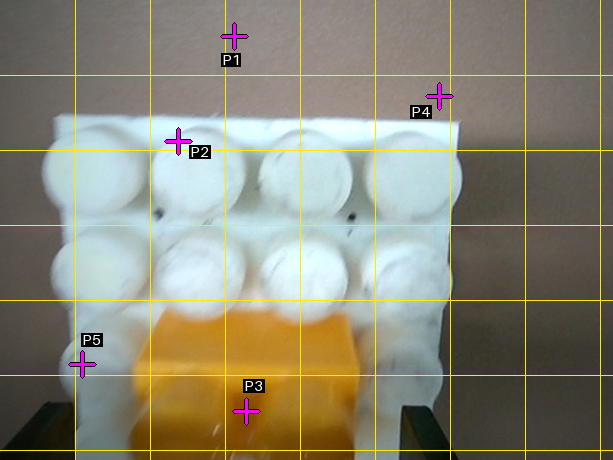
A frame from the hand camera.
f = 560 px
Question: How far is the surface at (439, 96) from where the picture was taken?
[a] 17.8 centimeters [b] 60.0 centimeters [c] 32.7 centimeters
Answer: a

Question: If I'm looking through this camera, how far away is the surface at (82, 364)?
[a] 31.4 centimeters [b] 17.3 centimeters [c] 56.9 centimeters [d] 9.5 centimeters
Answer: b

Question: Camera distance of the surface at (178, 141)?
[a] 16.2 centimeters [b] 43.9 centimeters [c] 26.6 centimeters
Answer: a

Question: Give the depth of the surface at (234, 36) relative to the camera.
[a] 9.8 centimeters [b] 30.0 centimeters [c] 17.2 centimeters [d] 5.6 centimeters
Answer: c

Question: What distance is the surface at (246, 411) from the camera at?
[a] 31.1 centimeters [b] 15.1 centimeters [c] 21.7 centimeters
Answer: b

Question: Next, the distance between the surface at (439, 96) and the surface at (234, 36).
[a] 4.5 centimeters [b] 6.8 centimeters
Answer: b

